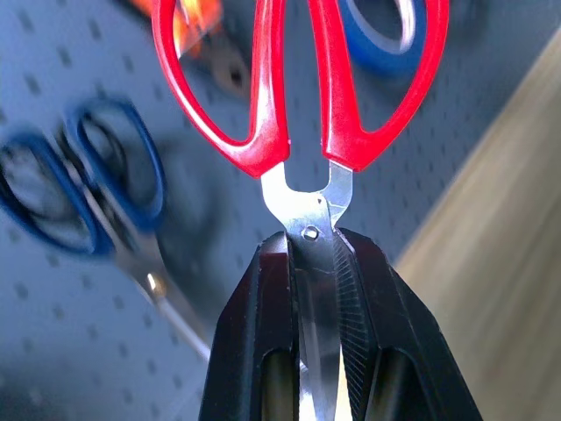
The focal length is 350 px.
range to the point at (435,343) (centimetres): 6
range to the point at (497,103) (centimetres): 39
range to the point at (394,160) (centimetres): 34
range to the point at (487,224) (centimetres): 30
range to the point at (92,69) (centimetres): 21
